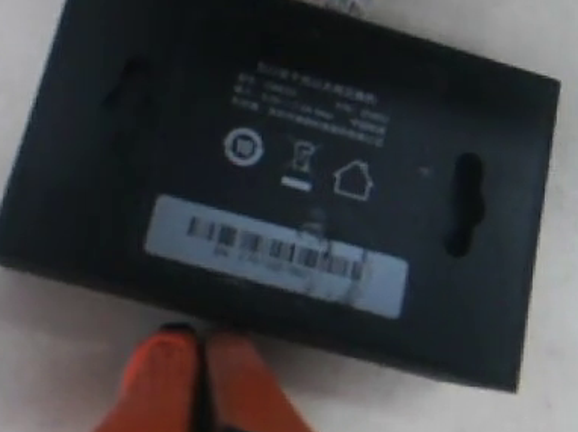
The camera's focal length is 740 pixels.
Width of the black network box greater than 0.025 m? Write 1 for yes and 0 for no.
1
how long is the thing, the black network box
(in m) Leave out the unit.
0.082
